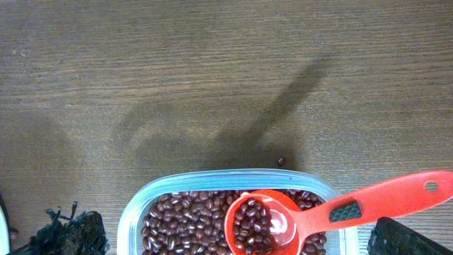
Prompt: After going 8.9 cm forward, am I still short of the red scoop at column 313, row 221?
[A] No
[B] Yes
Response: A

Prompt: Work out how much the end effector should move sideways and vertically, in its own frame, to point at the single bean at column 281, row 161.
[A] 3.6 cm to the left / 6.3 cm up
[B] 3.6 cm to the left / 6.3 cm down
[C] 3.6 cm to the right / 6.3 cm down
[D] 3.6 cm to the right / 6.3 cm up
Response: C

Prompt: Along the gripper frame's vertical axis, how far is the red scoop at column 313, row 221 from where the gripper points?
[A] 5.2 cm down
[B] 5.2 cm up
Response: A

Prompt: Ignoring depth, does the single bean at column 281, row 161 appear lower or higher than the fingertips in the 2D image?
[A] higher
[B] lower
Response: A

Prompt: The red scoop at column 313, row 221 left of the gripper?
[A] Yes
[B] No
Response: B

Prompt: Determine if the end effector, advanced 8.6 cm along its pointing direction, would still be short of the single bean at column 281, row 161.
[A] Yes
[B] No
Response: A

